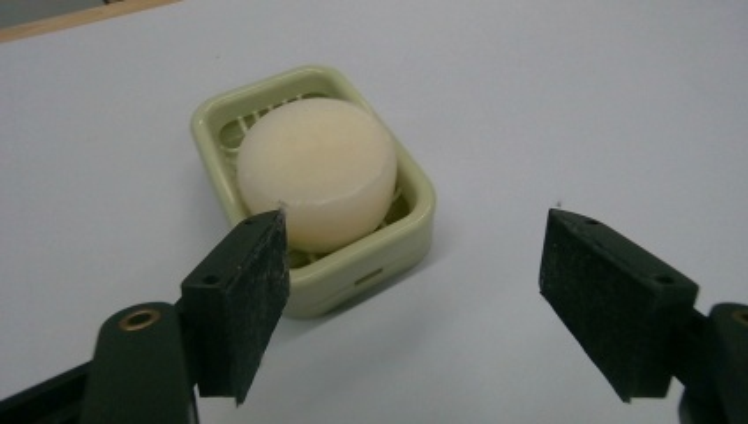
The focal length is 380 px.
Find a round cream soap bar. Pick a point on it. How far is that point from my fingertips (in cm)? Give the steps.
Where the fingertips would meet: pixel (406, 237), depth ≈ 11.4 cm
Round cream soap bar: pixel (318, 158), depth ≈ 15.4 cm
Forward = object depth - fingertip depth = 15.4 - 11.4 = 4.0 cm
Right of the fingertips ≈ -3.2 cm
Down from the fingertips ≈ -2.9 cm
Straight-line distance = √(forward² + right² + down²) = √(4.0² + (-3.2)² + (-2.9)²) = 5.9 cm
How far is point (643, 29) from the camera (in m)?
0.288
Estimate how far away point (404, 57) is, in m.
0.269
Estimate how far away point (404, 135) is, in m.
0.228
